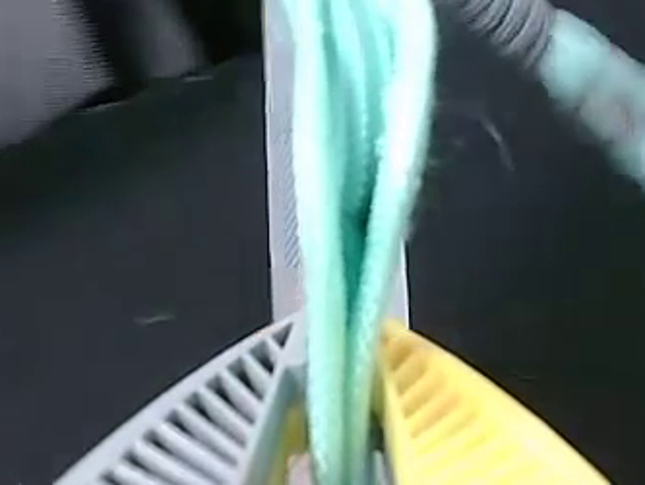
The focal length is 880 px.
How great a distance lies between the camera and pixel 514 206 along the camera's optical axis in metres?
0.42

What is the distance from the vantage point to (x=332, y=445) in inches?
4.49

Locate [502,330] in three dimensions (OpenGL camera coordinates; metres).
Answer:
(0.076, -0.037, -0.370)

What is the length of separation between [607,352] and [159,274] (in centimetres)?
21.8

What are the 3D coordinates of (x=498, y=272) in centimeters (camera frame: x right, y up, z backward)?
(8.0, -1.4, -39.5)

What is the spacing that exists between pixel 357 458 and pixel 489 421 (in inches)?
0.75

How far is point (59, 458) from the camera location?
0.38 metres

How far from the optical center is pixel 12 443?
1.271 ft

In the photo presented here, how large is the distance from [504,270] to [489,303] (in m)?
0.02

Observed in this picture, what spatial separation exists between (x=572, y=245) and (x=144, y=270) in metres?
0.21

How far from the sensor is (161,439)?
10.7cm

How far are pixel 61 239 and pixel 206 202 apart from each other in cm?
8.0

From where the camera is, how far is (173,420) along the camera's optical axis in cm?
11.0

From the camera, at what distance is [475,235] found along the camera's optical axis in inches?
16.31

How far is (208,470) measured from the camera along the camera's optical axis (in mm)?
101

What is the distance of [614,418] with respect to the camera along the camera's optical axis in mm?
329

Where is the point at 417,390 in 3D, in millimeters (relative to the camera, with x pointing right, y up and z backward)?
(12, -19, -113)
